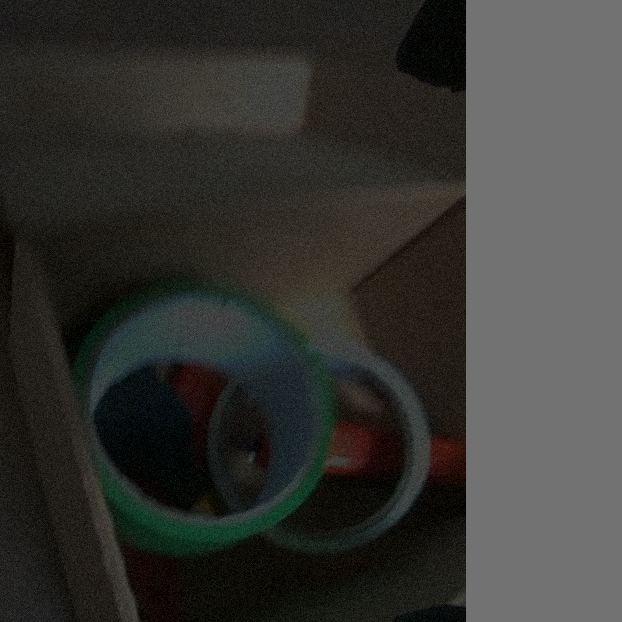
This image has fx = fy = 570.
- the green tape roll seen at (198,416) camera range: 25.6cm
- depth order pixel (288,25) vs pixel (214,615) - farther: Pixel (288,25)
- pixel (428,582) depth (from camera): 18.9cm
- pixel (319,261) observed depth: 26.9cm
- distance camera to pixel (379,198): 24.0cm
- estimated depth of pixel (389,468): 25.2cm
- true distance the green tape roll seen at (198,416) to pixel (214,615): 8.6cm
